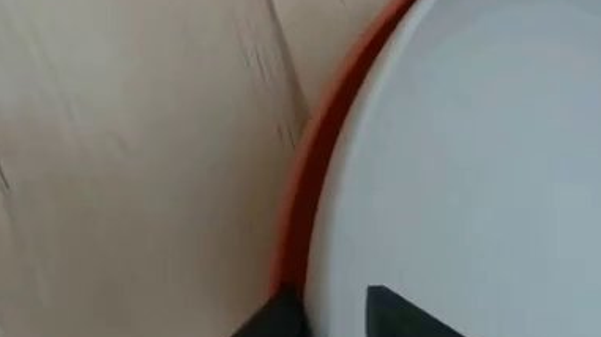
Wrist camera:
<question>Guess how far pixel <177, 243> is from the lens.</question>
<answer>approx. 13.1 cm</answer>
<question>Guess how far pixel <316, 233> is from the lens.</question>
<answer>approx. 9.9 cm</answer>
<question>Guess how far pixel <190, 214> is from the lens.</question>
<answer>approx. 13.3 cm</answer>
